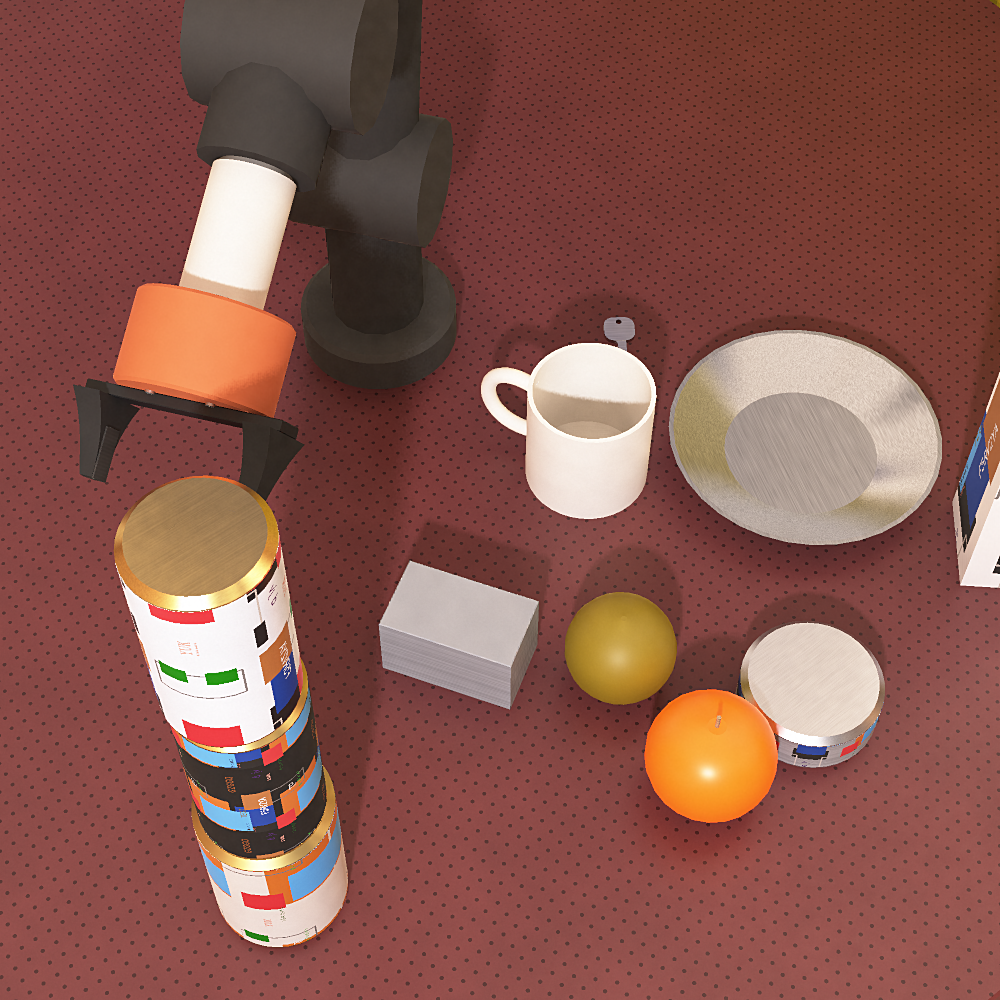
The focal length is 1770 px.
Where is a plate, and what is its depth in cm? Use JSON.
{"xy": [805, 437], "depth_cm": 118.0}
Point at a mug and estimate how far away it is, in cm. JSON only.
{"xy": [587, 409], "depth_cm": 117.7}
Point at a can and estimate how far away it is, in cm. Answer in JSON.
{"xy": [813, 691], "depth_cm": 103.2}
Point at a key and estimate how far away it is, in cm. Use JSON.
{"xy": [619, 331], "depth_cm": 123.6}
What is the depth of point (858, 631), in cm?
109.7
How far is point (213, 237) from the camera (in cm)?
86.5
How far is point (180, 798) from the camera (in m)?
1.028
